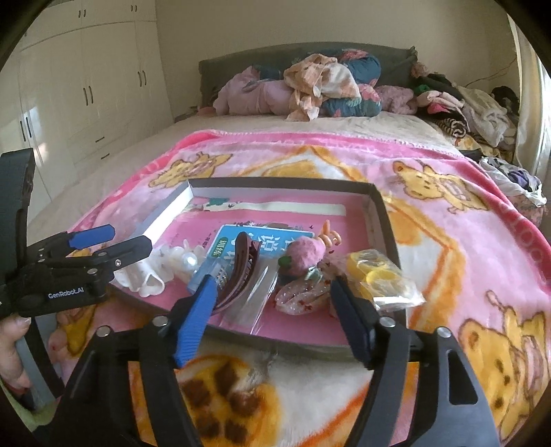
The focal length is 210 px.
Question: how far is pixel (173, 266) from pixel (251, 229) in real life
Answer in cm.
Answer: approx. 11.1 cm

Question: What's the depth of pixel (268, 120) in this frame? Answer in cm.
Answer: approx. 98.6 cm

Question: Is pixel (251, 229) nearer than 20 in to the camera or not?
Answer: yes

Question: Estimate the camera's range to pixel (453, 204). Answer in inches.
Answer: approx. 10.7 in

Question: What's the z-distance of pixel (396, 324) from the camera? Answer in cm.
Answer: approx. 6.8 cm

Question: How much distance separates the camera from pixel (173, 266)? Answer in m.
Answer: approx. 0.191 m

